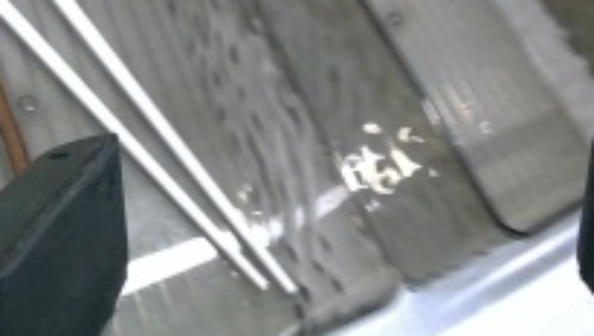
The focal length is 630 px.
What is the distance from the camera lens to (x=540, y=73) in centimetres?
35.5

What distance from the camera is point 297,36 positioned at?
11.10 inches

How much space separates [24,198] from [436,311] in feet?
0.750

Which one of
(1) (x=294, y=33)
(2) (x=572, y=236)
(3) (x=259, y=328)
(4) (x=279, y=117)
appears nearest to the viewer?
(4) (x=279, y=117)

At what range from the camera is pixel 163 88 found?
10.83 inches

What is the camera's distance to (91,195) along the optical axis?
0.084m

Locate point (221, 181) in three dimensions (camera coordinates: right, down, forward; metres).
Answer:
(-0.032, 0.005, 0.265)

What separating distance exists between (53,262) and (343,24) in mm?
194

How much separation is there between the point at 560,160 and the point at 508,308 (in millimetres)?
92

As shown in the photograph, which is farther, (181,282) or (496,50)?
(496,50)

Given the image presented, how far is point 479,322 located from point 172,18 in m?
0.196

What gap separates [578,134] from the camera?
1.128 ft

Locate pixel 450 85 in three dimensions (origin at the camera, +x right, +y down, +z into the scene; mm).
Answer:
(81, -44, 330)

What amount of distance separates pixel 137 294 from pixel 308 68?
0.394ft

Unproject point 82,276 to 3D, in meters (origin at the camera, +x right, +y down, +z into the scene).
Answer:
(-0.028, 0.014, 0.082)

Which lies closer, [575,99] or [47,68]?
[47,68]

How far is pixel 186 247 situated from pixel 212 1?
99 millimetres

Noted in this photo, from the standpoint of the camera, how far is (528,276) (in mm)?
300

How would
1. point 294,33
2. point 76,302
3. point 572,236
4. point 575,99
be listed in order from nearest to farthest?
point 76,302, point 294,33, point 572,236, point 575,99

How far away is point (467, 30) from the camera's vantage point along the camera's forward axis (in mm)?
352

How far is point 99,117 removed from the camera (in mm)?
258

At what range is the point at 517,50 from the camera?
35.7 cm

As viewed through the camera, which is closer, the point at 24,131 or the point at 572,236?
the point at 24,131
